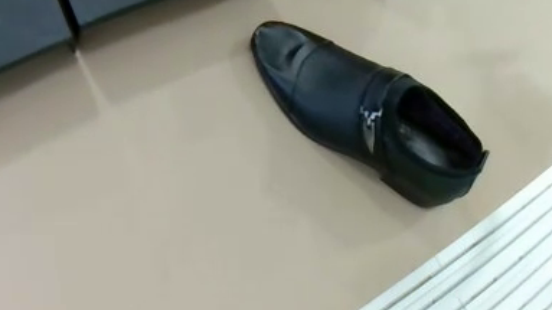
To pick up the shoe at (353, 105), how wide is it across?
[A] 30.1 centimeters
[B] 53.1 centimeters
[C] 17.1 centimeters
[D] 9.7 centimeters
D
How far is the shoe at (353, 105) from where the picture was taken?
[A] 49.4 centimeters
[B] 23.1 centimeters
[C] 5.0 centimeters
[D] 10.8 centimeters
A
